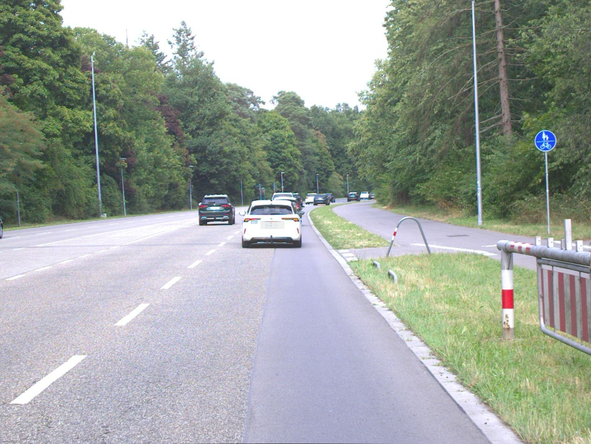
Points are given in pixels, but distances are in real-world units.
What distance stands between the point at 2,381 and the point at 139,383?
1.22 m

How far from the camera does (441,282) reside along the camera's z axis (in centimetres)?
2133

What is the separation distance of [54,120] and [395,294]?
208ft

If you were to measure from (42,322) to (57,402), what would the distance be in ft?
21.3

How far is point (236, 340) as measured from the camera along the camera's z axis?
45.7 feet

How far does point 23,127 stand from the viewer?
242 feet

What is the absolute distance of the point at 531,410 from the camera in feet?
28.9

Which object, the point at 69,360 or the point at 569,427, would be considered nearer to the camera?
the point at 569,427

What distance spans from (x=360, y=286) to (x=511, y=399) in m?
12.9

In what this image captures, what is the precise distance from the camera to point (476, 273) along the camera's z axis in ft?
74.6

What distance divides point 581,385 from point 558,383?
0.67 feet

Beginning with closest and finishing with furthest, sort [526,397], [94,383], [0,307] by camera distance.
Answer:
[526,397] < [94,383] < [0,307]

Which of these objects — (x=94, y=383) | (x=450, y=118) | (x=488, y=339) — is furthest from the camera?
(x=450, y=118)

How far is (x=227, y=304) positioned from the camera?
733 inches

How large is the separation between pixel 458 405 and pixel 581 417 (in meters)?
1.27

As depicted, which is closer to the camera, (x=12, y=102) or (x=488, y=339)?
(x=488, y=339)

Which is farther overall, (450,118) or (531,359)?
(450,118)

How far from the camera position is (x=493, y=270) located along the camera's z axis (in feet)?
77.8

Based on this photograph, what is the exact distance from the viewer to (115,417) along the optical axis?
899 centimetres

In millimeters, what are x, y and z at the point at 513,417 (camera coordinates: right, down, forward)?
(1471, 1309, 8572)

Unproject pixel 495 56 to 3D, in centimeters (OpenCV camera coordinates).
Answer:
(922, -759, 5865)

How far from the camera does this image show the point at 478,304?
1708 centimetres

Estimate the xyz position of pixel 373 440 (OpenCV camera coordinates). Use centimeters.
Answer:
(50, 140, 820)
